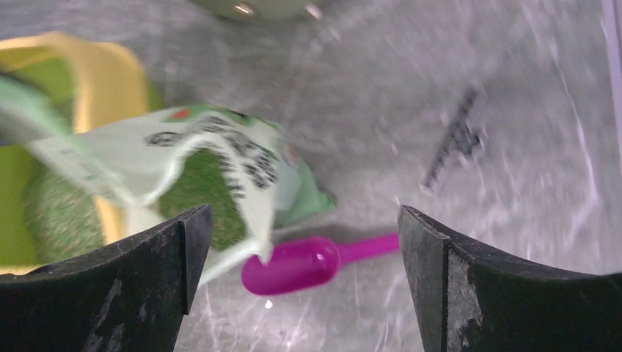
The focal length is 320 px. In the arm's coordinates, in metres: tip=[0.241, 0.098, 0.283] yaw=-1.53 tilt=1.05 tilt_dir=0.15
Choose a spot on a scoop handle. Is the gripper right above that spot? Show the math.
Scoop handle: at (378, 246)
Spot straight below the gripper: (352, 223)
Gap right in the image: about 0.033 m
Gap up in the image: about -0.026 m
Image right, in the arm's axes = (cos(yaw), sin(yaw)) = (cos(-1.53), sin(-1.53)) = (0.041, -0.999)
Image up, in the arm's axes = (-sin(yaw), cos(yaw)) = (0.999, 0.041)
Move = gap right * image right + gap up * image up = 0.033 * (0.041, -0.999) + (-0.026) * (0.999, 0.041) = (-0.025, -0.034) m
Target = tip + move = (0.241, 0.098) + (-0.025, -0.034) = (0.216, 0.064) m
Distance to move = sqrt((-0.025)^2 + (-0.034)^2) = 0.042 m
Lined up (within 0.02 m)? 0.042 >= 0.02, so no
